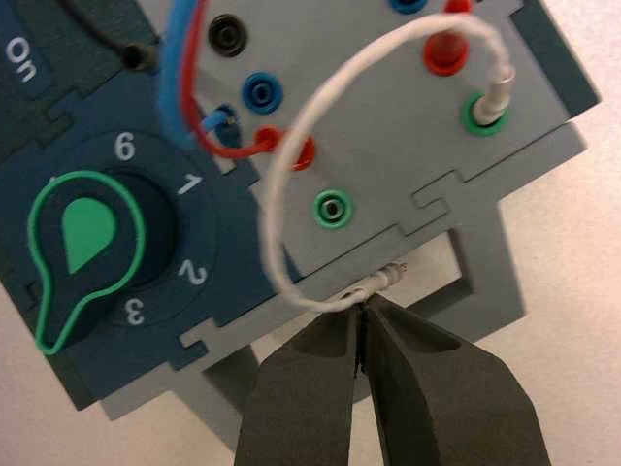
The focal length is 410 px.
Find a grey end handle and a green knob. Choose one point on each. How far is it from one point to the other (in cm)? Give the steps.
Grey end handle: at (494, 282), depth ≈ 13.7 cm
Green knob: at (85, 252), depth ≈ 13.6 cm
Gap across the image ≈ 13.6 cm
Depth gap = 13.7 - 13.6 = 0.1 cm
Total distance = √(gap across the image² + depth gap²) = √(13.6² + 0.1²) = 13.6 cm
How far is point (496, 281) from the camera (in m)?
0.137
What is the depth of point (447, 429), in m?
0.070
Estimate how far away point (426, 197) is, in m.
0.138
